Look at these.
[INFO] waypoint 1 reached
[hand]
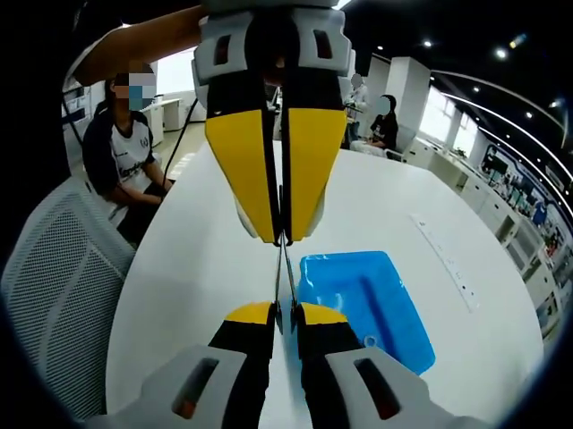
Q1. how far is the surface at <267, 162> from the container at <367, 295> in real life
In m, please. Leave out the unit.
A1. 0.240

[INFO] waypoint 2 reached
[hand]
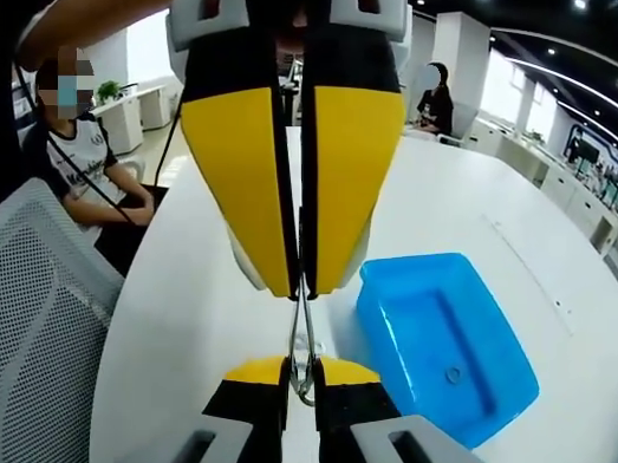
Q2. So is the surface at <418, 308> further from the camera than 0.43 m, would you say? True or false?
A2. False.

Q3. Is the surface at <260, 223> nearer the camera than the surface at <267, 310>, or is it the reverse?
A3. surface at <260, 223>

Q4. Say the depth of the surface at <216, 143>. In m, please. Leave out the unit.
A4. 0.049

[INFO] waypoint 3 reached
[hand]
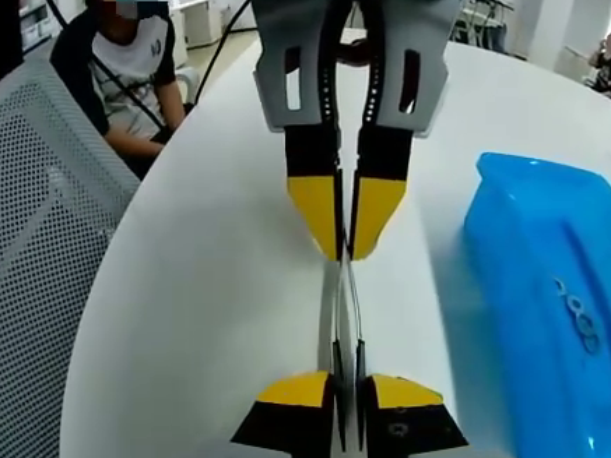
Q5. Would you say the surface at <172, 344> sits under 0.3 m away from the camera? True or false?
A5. True.

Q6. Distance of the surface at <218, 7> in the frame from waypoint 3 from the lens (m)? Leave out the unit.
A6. 3.158

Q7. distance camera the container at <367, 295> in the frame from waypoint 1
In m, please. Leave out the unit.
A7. 0.231

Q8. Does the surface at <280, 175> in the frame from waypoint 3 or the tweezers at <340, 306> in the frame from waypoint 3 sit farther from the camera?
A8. surface at <280, 175> in the frame from waypoint 3

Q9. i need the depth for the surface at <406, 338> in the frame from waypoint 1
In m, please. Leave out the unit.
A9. 0.156

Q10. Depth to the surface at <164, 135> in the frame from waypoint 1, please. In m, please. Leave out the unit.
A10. 3.020

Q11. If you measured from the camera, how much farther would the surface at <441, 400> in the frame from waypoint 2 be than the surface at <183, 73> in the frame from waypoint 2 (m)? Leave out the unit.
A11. 0.098

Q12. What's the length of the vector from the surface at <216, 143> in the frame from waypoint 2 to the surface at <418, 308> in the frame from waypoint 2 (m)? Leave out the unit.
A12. 0.243

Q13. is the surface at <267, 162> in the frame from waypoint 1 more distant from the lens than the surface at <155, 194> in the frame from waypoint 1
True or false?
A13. False.

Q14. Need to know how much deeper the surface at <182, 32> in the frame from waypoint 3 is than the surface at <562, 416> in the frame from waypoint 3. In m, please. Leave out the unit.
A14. 2.628

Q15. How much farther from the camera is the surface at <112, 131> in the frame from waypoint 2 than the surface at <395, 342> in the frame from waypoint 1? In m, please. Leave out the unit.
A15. 2.148

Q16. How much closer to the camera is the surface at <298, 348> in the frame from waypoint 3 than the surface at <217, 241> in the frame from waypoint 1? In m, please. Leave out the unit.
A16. 0.140

